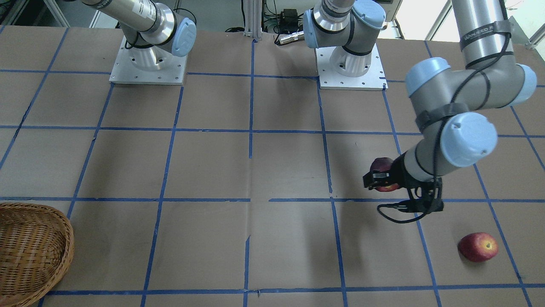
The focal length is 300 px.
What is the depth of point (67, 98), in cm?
100.0
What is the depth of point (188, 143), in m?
0.939
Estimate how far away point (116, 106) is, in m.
0.994
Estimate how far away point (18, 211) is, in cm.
74.5
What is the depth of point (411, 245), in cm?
80.8
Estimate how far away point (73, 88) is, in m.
1.030
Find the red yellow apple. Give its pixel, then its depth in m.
(475, 247), 0.758 m
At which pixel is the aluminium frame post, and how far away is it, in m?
(253, 8), 1.085 m
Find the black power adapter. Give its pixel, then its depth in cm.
(289, 17), 222.3 cm
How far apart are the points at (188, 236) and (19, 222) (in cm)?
43.3
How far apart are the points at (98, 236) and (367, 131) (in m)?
0.855
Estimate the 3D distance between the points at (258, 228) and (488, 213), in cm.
67.0
